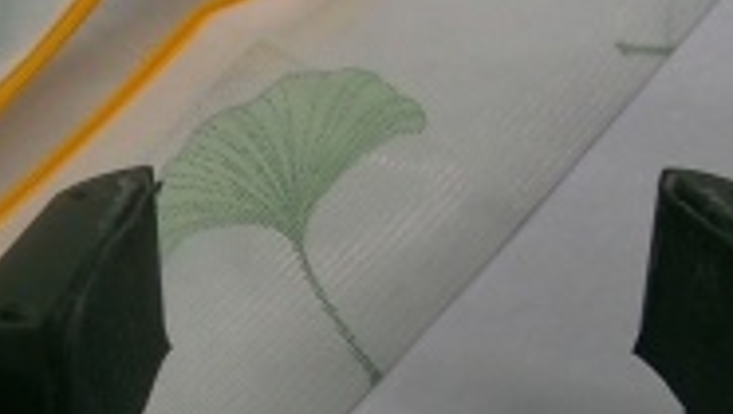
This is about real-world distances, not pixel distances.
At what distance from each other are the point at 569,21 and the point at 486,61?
0.061 feet

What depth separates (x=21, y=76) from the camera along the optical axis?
0.610 ft

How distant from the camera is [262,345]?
14.4 cm

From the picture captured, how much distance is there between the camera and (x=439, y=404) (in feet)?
0.435

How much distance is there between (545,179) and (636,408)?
0.043 metres

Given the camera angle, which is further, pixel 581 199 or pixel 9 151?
pixel 9 151

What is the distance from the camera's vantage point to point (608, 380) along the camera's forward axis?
5.14 inches

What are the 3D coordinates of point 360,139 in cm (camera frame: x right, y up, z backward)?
(-0.1, 1.3, -16.3)

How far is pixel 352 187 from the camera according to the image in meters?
0.158

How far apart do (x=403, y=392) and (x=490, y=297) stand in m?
0.021

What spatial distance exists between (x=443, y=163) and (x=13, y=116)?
0.312 feet

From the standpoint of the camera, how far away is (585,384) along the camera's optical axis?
0.428ft

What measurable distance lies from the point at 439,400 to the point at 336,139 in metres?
0.056

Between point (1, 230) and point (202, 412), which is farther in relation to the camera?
point (1, 230)

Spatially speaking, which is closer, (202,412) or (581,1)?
(202,412)

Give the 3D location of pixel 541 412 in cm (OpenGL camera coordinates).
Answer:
(2.6, -3.1, -12.9)

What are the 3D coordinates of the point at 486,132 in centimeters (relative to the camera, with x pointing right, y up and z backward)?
(2.2, 1.4, -15.9)

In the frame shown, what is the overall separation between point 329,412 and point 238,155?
0.056 metres

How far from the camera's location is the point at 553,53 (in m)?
0.166

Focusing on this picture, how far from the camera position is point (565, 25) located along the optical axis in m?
0.170

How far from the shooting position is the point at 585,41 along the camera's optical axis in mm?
166
